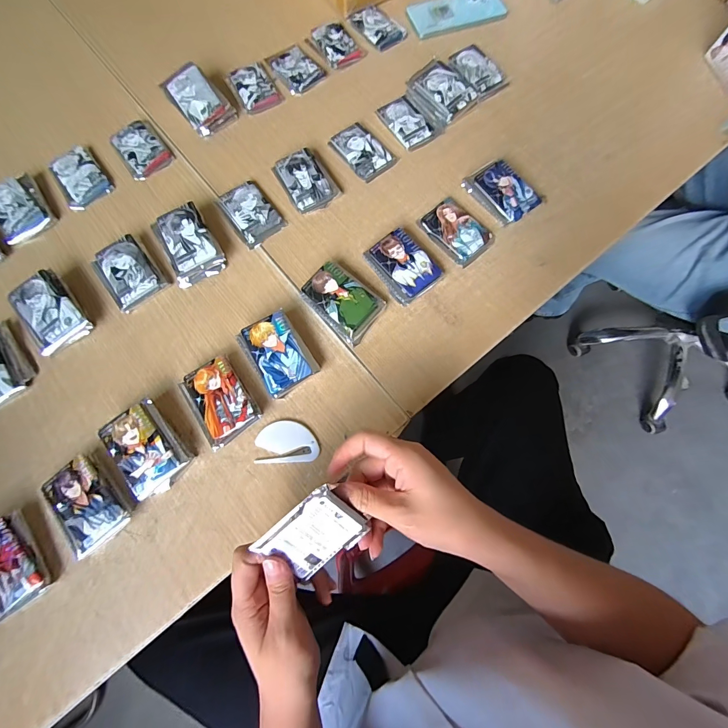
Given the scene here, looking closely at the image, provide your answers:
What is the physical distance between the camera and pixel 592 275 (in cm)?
83.0

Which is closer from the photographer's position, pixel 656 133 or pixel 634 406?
pixel 656 133

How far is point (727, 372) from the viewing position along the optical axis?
1105 millimetres

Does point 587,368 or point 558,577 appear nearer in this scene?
point 558,577

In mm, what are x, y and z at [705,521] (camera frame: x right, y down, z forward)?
(1026, 472, 1057)

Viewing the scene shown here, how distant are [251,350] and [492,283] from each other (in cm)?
31.3

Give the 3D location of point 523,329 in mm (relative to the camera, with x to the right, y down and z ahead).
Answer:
(543, -119, 1200)

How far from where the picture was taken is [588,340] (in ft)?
3.713

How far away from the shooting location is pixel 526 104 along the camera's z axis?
1.758 feet

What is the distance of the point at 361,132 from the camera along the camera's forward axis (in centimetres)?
51.6

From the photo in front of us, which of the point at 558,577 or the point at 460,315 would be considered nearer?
the point at 558,577

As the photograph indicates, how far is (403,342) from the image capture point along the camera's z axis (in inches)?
17.23

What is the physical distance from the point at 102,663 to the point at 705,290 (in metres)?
1.055

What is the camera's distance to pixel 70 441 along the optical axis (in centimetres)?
40.3

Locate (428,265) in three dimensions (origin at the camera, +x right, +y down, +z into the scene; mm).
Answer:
(81, -125, 446)

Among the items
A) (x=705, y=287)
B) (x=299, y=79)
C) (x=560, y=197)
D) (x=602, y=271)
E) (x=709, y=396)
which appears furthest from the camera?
(x=709, y=396)

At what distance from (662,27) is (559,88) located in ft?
0.757

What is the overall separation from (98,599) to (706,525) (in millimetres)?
1495

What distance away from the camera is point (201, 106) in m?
0.507

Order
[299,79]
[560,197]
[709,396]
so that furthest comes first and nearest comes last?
[709,396]
[299,79]
[560,197]

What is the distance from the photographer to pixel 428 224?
47.6cm

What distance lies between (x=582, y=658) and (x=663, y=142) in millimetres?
665

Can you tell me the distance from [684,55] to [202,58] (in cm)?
77.3
